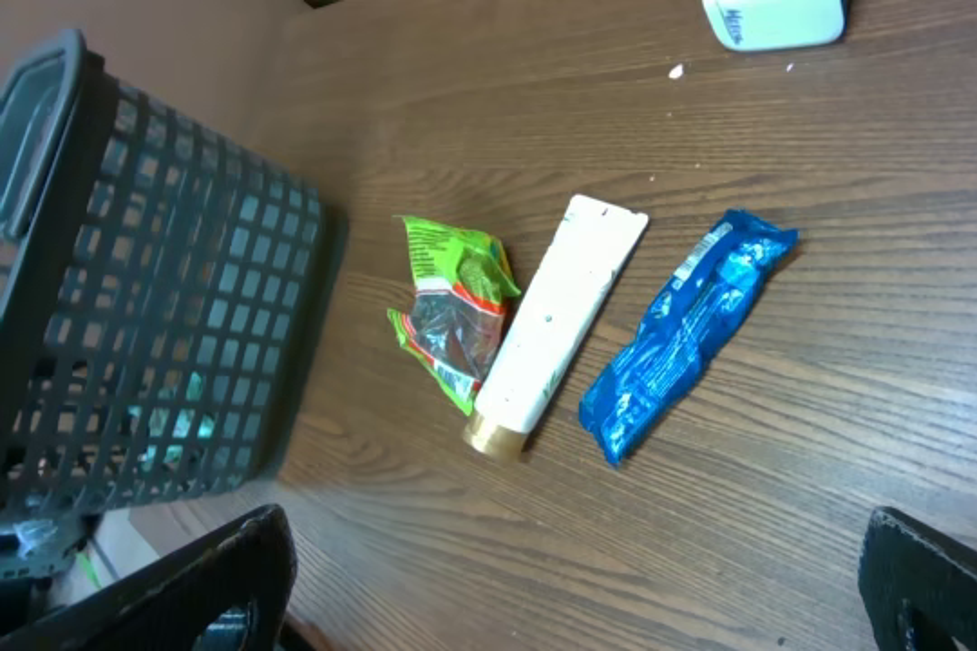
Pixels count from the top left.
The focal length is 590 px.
Which way, right or left in the camera's view, would the green packet at [447, 333] move if kicked on the side turned toward the white tube?
A) left
B) right
Answer:
A)
If a caption for this image read 'the green packet at [447, 333] is on the left, the white tube is on the right', would the caption contain an error?
A) yes
B) no
Answer:
B)
Looking from the bottom of the picture upward, is the gold cap at [493, 440] seen later than the white tube?
A) yes
B) no
Answer:
B)
Is the statement 'the gold cap at [493, 440] is to the right of the gripper, as the camera sees it' true or false?
A) true
B) false
Answer:
B)
